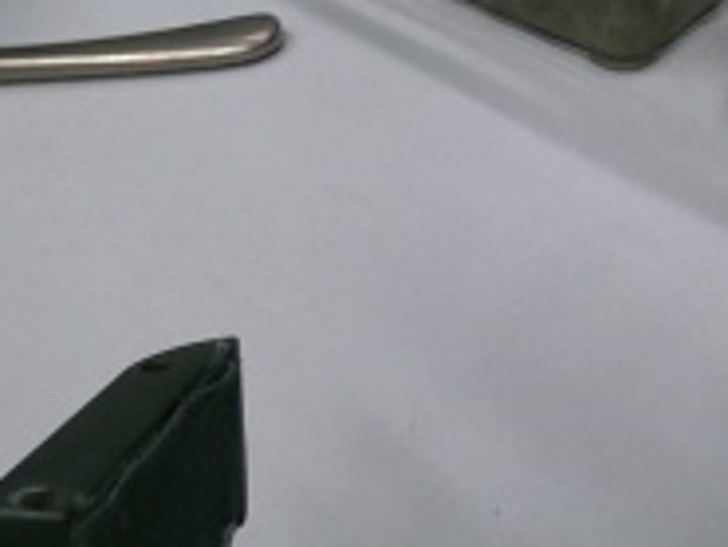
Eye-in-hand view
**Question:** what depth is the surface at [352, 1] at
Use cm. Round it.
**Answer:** 26 cm

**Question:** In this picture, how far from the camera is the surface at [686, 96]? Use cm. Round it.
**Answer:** 20 cm

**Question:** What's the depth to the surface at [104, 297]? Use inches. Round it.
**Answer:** 8 in

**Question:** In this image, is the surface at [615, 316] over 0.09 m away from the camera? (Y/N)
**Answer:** Y

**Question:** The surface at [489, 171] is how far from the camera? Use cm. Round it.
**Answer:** 20 cm

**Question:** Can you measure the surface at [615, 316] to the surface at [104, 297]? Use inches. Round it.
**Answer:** 4 in

